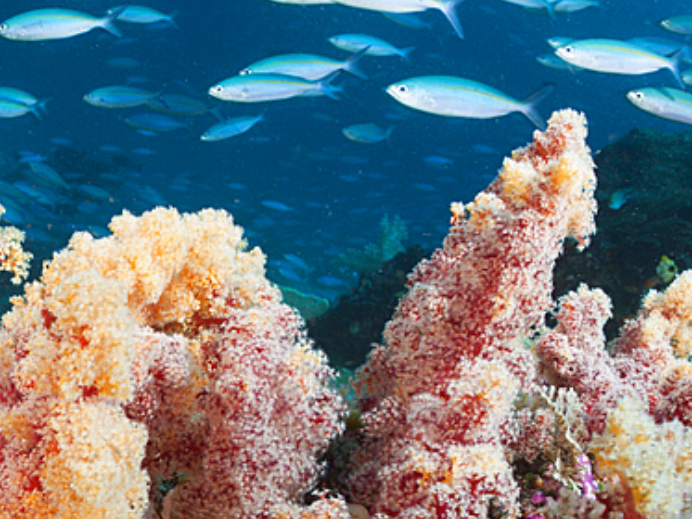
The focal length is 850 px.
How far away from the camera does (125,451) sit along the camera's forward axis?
155 centimetres

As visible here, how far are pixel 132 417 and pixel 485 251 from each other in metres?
0.87

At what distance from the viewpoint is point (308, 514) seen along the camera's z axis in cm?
171

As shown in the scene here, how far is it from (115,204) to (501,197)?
15.2 metres

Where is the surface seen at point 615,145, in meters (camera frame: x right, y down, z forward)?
(3.00, -1.33, 10.56)

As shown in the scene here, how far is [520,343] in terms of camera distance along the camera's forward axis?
6.58ft

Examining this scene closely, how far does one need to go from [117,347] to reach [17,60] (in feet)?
166

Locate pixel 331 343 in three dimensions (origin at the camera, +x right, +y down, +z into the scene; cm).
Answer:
(-21, 82, 836)

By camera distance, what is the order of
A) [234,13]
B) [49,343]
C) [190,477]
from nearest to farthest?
1. [49,343]
2. [190,477]
3. [234,13]

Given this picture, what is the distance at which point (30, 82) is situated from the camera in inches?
1807

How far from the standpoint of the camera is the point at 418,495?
1.67 meters

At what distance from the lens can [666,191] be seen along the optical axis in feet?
30.5

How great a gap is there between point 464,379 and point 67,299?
846mm

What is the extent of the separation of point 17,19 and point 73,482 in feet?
26.2

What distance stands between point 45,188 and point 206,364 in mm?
14019

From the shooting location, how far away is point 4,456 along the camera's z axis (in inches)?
65.9

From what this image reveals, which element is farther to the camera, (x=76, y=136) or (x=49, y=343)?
(x=76, y=136)

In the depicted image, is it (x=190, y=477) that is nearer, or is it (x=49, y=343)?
(x=49, y=343)

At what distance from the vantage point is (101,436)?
4.97 feet

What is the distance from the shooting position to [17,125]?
152ft

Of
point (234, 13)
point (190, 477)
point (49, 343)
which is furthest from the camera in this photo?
point (234, 13)

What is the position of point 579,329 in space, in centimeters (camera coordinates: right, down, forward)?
(58, 18, 234)
